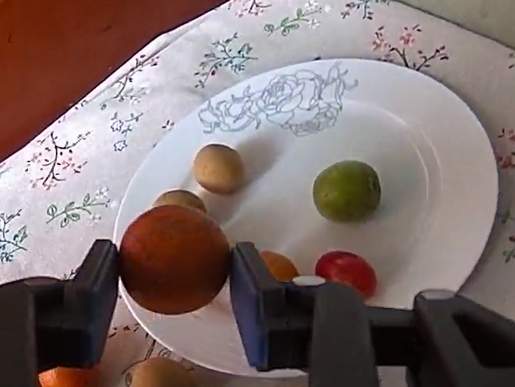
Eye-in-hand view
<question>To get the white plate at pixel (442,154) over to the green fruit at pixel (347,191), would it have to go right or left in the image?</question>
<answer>left</answer>
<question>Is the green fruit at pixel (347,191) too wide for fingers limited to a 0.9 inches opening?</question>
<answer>yes</answer>
